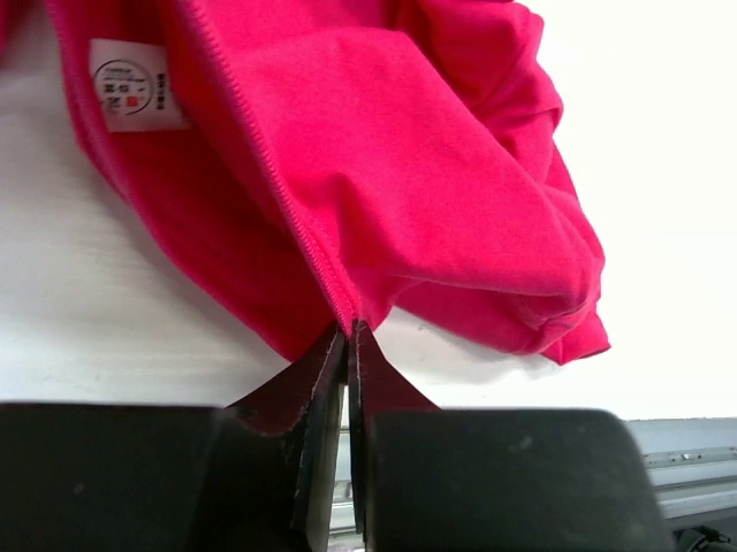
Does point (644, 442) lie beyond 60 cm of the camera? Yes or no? no
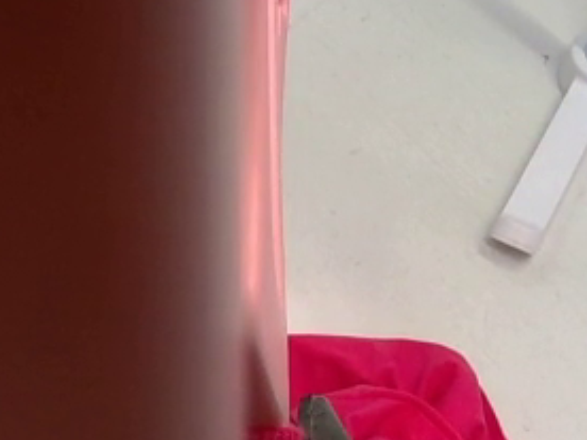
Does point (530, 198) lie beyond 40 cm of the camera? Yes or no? yes
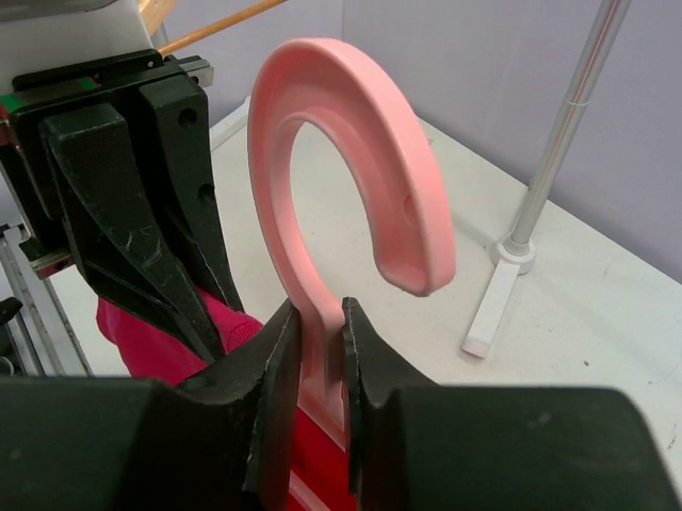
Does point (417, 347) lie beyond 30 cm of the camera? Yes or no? yes
